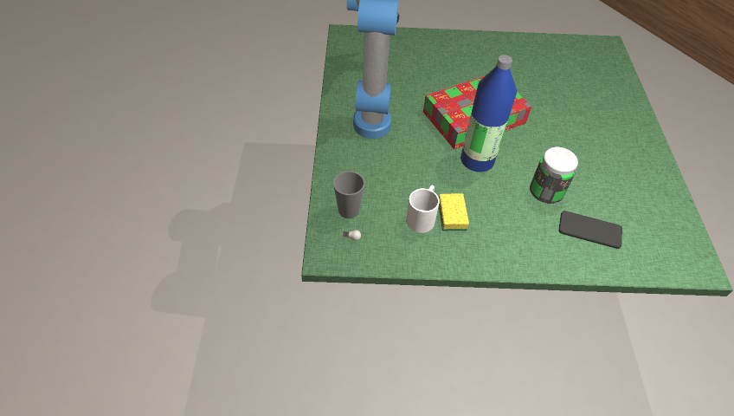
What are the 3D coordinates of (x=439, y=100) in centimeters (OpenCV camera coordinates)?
(19.2, -28.4, 145.6)

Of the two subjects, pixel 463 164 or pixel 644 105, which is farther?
pixel 644 105

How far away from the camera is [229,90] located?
2734 mm

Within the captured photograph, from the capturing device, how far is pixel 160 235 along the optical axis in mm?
2185

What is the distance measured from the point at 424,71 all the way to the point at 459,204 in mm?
530

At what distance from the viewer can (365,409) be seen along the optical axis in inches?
70.42

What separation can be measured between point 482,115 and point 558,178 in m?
0.226

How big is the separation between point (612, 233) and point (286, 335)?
1.152 m

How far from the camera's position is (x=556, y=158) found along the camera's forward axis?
49.58 inches

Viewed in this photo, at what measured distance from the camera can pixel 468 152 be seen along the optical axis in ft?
4.449

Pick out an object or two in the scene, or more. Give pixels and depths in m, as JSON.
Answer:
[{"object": "phone", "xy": [590, 229], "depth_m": 1.276}, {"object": "jar", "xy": [554, 175], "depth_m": 1.251}, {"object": "bottle", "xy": [489, 117], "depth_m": 1.244}, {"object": "mug", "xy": [422, 203], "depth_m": 1.281}]

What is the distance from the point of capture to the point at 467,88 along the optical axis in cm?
149.0

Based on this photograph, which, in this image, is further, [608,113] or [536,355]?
[536,355]

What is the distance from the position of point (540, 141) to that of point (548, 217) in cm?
25.5

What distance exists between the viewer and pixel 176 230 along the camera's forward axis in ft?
7.219

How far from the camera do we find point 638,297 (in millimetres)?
2079

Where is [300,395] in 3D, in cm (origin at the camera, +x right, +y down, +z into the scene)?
(-21.9, 61.9, 181.0)
